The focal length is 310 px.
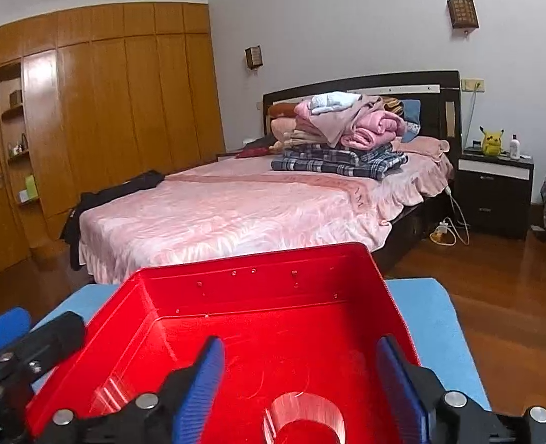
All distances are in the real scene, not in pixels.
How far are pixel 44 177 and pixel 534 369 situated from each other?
11.885 feet

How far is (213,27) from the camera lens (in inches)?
130.20

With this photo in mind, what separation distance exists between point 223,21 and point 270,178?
2.978 metres

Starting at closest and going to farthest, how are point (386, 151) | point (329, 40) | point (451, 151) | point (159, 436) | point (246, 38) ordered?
point (159, 436) → point (386, 151) → point (451, 151) → point (329, 40) → point (246, 38)

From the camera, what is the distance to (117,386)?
22.4cm

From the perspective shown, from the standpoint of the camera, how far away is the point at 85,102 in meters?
2.523

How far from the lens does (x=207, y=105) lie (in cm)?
355.6

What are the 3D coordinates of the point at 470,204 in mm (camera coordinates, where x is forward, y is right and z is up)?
(1567, 1169, 136)

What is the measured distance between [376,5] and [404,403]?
2688 mm

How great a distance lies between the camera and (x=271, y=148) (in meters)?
2.445

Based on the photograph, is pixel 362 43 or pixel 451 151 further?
pixel 362 43

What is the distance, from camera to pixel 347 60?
2.293 metres

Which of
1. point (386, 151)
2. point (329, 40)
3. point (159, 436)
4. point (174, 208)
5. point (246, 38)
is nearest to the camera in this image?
point (159, 436)

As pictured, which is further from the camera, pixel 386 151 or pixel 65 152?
pixel 65 152

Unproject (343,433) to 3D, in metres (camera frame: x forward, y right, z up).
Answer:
(0.162, 0.044, -0.137)

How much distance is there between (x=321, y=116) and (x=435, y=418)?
1.312m

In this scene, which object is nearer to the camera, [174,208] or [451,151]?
[174,208]

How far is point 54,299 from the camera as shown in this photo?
5.574 ft

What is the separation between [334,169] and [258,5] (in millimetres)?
2611

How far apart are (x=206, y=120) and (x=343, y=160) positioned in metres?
2.764

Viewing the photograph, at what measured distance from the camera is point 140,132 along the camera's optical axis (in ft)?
9.932

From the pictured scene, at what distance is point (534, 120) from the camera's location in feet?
4.554

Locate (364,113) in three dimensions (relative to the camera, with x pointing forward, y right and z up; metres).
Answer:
(1.182, 0.369, 0.457)
